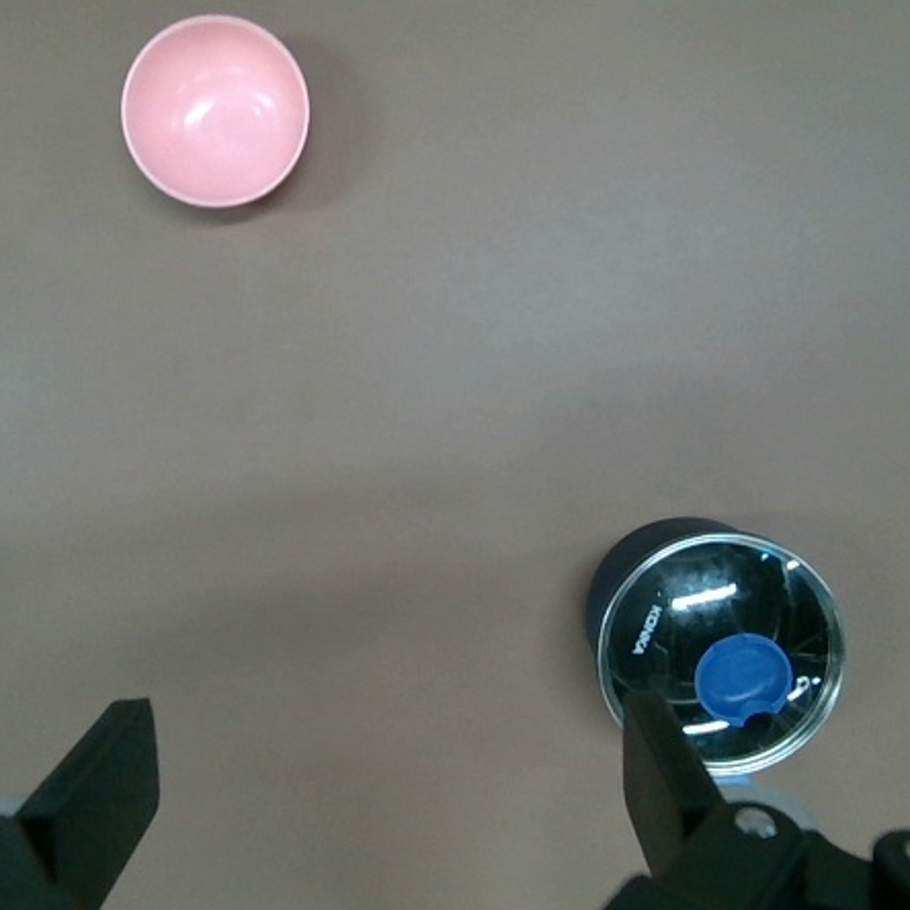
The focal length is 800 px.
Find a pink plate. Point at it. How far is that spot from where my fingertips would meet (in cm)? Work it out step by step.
Where the fingertips would meet: pixel (391, 710), depth ≈ 16.4 cm
Pink plate: pixel (214, 105), depth ≈ 61.6 cm
Ahead = object depth − fingertip depth = 61.6 − 16.4 = 45.2 cm
Right of the fingertips ≈ -16.8 cm
Down from the fingertips ≈ -30.6 cm
Total distance = √(ahead² + right² + down²) = √(45.2² + (-16.8)² + (-30.6)²) = 57.1 cm
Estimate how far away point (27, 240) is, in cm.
63.4
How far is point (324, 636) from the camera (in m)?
0.64
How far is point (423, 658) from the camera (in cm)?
64.4
